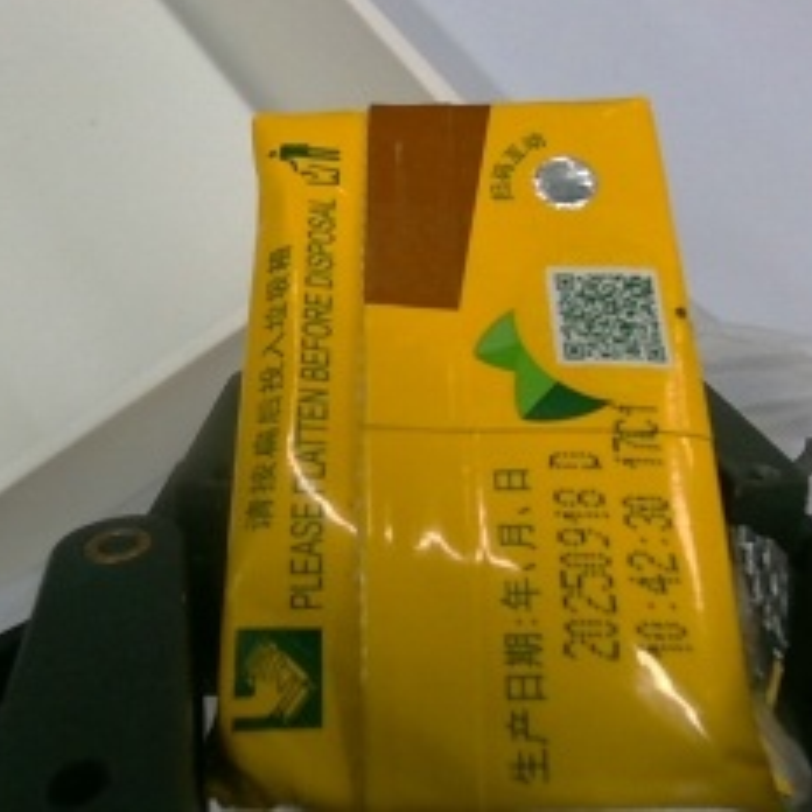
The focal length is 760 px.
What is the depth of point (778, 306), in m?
0.248
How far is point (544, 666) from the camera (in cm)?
6.5
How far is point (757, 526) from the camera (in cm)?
7.6
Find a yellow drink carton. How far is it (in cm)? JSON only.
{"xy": [463, 481], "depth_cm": 7.2}
